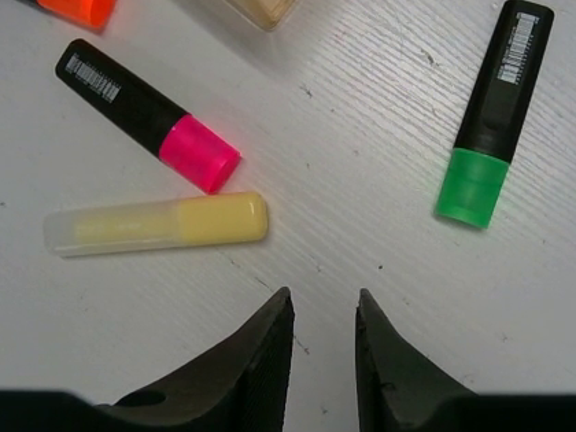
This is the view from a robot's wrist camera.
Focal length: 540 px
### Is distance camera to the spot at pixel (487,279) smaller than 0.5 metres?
yes

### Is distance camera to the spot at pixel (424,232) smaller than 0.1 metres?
no

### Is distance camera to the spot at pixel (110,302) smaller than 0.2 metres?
no

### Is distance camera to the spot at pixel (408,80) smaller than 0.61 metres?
yes

